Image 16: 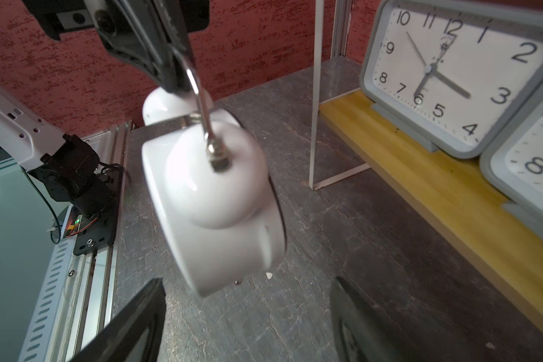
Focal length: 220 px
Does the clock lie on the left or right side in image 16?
Right

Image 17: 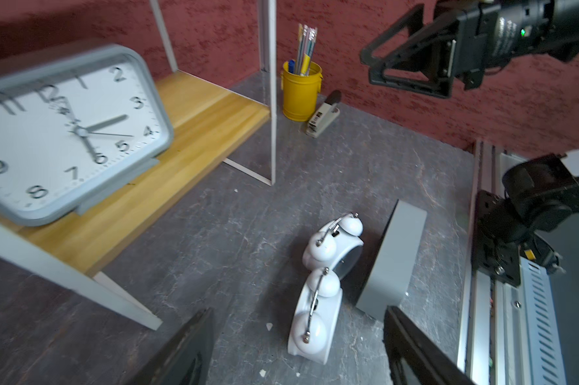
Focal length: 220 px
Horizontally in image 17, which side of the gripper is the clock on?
Left

